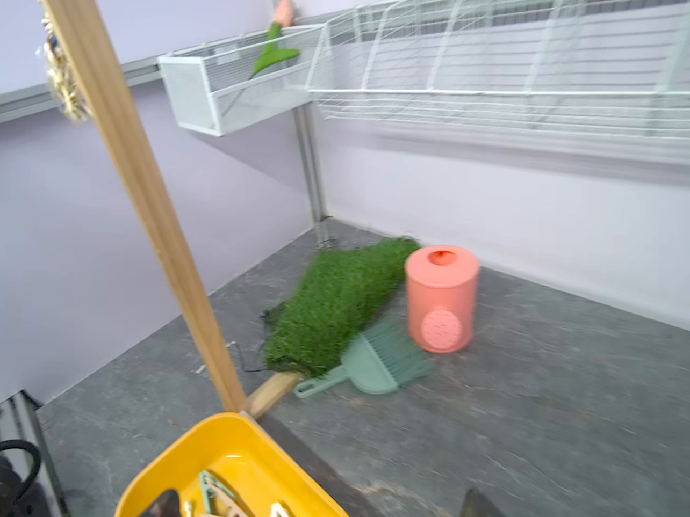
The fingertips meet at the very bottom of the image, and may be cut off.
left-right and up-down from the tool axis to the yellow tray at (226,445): Left: 5 inches, down: 10 inches.
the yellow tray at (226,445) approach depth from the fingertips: 11 inches.
